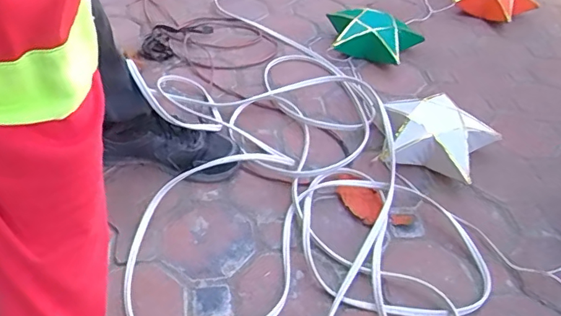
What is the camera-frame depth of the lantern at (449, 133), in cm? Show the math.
Opposite edges: (395, 138), (501, 138)
Real span across the line of sight ≈ 21.3 cm
Apparent span = 501 − 395 = 106 px
Focal length ≈ 500 px
Depth = focal length × real span / apparent span = 500 × 21.3 / 106 = 100.5 cm
